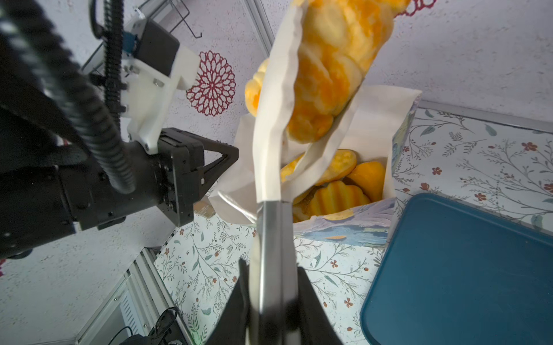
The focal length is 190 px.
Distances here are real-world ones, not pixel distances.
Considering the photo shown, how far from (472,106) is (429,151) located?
153 mm

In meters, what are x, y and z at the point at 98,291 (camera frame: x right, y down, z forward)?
(-0.507, 0.333, 0.554)

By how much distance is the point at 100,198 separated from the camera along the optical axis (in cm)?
13.5

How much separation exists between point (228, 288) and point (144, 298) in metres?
0.27

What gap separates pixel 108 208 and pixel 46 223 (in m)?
0.03

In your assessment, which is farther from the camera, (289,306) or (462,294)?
(462,294)

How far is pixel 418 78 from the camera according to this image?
463 mm

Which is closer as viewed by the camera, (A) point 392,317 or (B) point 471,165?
(A) point 392,317

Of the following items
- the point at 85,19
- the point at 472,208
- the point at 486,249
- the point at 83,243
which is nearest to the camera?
the point at 486,249

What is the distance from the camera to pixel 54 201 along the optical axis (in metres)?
0.12

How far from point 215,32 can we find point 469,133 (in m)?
0.65

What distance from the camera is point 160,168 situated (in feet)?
0.53

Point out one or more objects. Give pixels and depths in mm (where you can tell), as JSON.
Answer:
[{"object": "teal tray", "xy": [466, 269], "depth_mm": 304}, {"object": "large oval loaf", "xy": [332, 68]}]

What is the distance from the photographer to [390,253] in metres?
0.35

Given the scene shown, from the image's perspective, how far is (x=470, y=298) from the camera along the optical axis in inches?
11.37

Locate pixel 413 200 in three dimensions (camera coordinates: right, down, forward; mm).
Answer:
(268, 59, 373)

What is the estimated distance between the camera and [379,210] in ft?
0.59

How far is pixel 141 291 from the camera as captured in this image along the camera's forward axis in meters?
0.54
